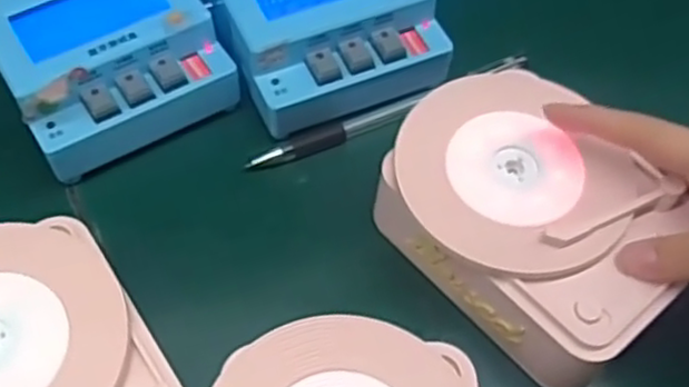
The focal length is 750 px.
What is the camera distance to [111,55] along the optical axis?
1.170ft

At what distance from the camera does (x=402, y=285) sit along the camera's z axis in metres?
0.350

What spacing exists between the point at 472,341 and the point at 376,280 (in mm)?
52

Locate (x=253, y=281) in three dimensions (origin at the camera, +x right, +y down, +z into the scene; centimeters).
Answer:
(-4.3, 4.2, 35.1)

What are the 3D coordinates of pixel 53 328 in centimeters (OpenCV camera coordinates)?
(-11.0, 5.1, 27.8)

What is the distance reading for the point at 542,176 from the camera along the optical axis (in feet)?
1.065

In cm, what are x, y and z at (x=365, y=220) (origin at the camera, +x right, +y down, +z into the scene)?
(1.0, 1.3, 36.5)

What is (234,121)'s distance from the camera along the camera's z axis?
0.390 metres

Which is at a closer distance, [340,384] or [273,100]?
[340,384]

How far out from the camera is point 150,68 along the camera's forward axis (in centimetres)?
36.4

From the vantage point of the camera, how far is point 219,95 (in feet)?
1.241

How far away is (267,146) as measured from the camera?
38.3 centimetres

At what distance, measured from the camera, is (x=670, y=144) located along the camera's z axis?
0.995ft

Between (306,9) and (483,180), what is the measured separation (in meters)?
0.128

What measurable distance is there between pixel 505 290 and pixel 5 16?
27.3 centimetres

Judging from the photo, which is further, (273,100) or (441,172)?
(273,100)

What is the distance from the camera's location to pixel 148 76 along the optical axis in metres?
0.364

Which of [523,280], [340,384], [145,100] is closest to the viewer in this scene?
[340,384]

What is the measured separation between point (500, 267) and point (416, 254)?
48 millimetres

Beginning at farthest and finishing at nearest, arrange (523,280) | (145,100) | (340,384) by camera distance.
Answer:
(145,100), (523,280), (340,384)

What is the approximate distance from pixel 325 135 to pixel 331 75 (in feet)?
0.100

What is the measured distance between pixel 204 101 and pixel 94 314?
5.28 inches

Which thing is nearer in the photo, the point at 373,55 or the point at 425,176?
the point at 425,176
